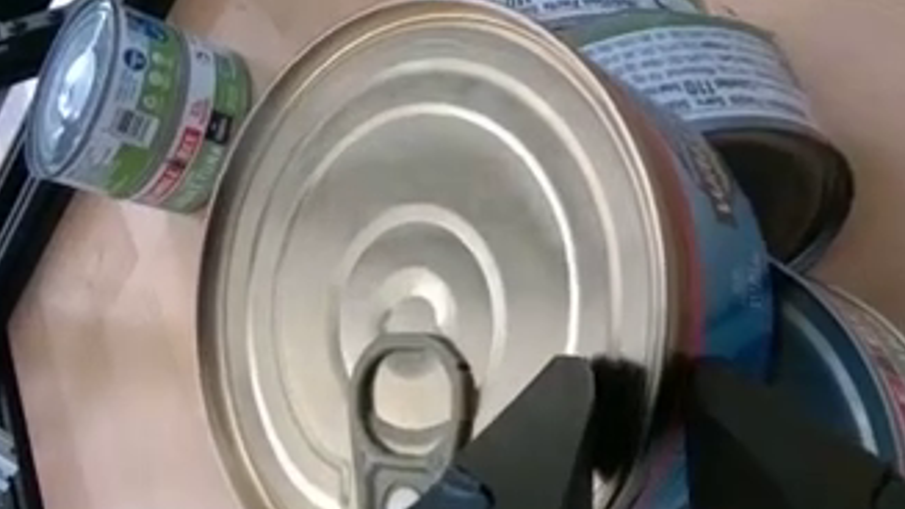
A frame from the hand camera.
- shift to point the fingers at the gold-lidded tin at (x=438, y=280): left by 2.6 centimeters, up by 1.0 centimeters
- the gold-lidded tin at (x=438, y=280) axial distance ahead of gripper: 1.7 centimeters
